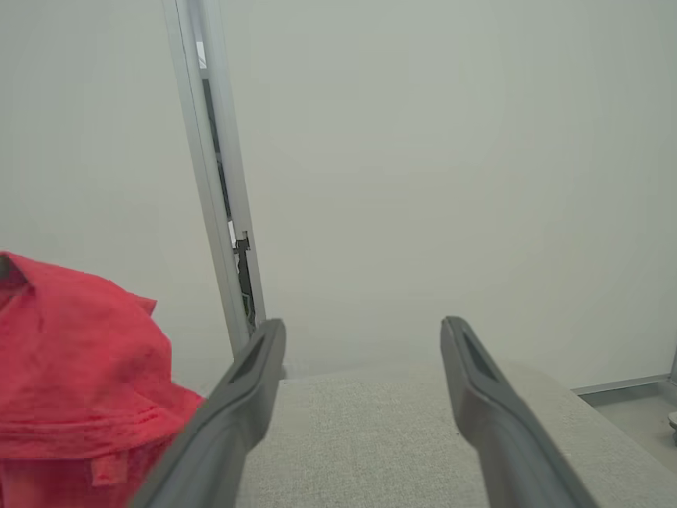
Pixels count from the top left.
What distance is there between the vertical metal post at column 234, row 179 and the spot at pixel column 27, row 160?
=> roughly 302 mm
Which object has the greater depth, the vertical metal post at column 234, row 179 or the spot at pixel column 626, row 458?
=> That's the vertical metal post at column 234, row 179.
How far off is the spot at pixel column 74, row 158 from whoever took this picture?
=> The camera is 618 mm from the spot at pixel column 74, row 158.
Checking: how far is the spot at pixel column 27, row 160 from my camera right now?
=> Maybe 610 mm.
